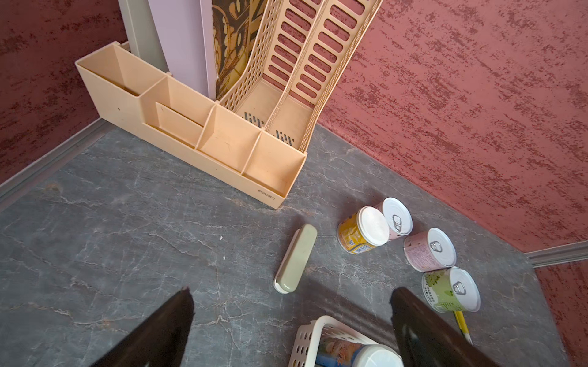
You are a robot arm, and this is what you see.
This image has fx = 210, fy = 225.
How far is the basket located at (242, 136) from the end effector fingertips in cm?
29.9 cm

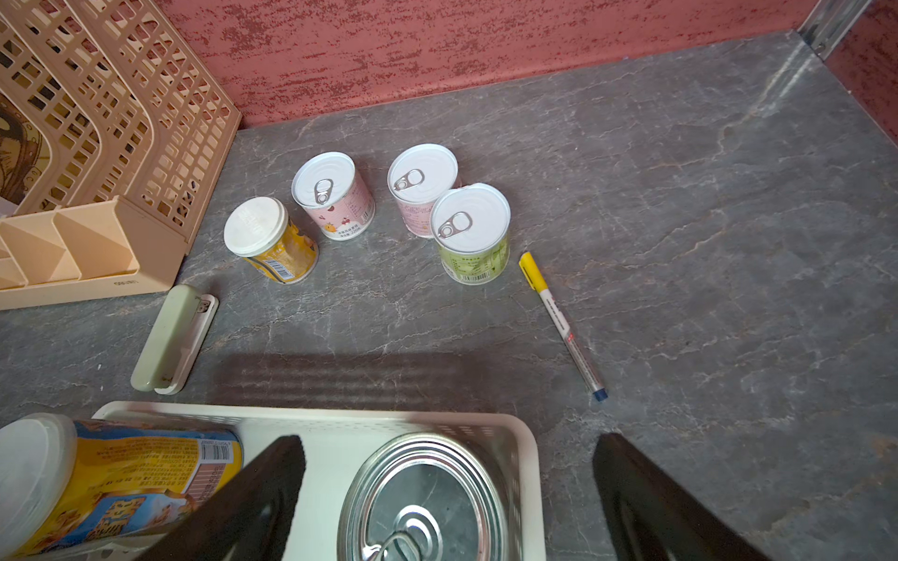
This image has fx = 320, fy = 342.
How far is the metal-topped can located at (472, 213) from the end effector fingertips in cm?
22.8 cm

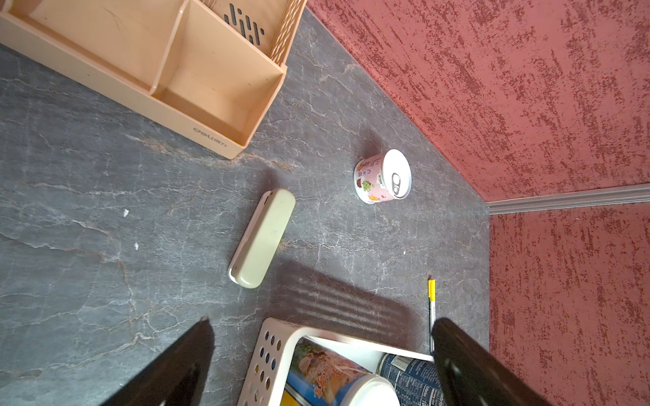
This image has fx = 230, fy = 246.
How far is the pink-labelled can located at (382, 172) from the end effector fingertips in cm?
27.7 cm

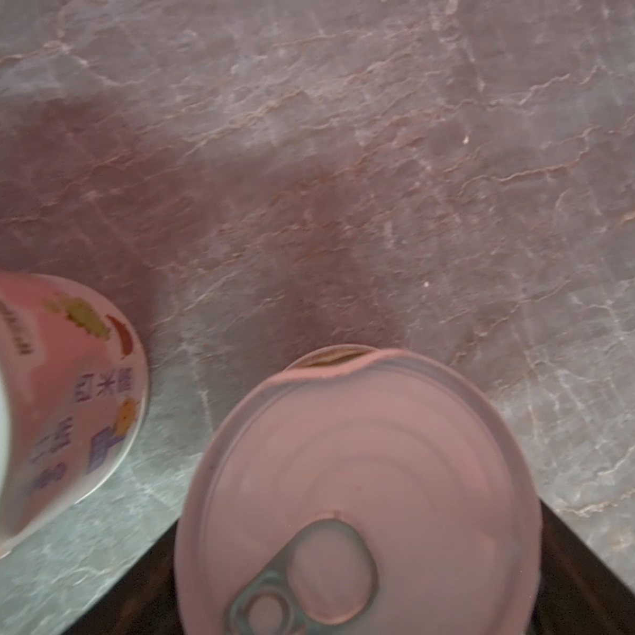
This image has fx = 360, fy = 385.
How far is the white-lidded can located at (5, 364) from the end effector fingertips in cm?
8.5 cm

